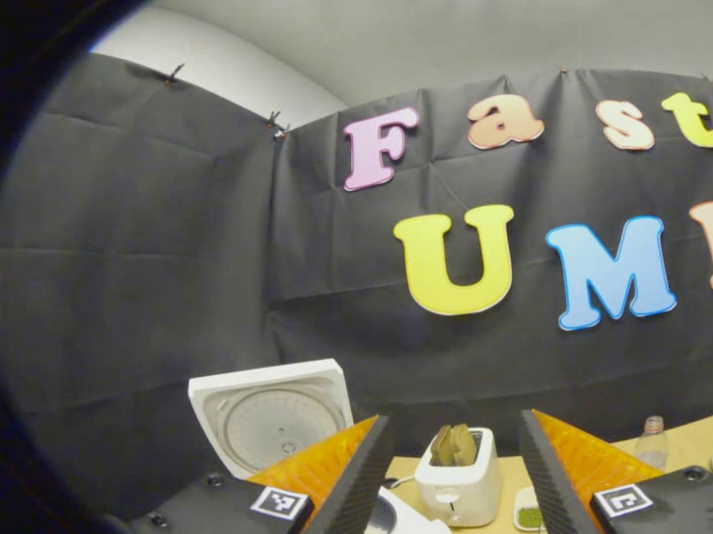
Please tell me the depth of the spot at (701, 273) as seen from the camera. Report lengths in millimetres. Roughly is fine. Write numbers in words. Four hundred sixty millimetres.
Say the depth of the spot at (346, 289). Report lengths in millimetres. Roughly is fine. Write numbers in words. One thousand eleven millimetres.
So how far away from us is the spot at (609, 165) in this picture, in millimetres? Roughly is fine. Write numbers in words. Six hundred sixty millimetres.
